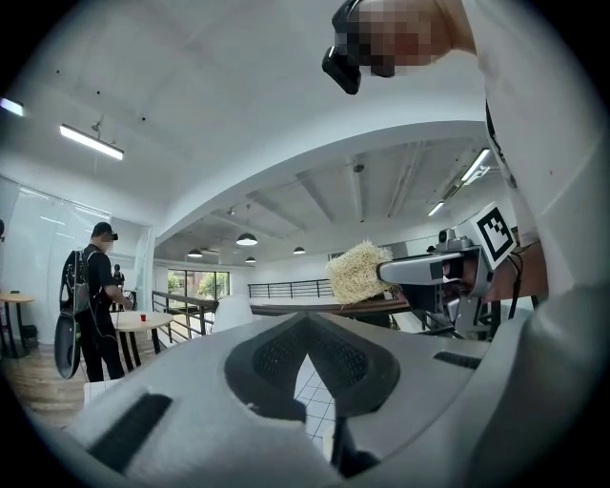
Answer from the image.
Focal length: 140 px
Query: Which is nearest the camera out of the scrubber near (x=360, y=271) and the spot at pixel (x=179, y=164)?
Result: scrubber near (x=360, y=271)
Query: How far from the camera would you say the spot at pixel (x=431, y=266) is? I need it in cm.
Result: 13.0
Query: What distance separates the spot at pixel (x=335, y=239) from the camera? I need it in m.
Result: 6.535
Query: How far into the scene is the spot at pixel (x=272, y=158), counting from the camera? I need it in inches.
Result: 48.0
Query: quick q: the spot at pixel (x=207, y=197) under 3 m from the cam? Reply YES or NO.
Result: YES
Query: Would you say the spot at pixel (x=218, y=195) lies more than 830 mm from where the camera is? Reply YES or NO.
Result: YES
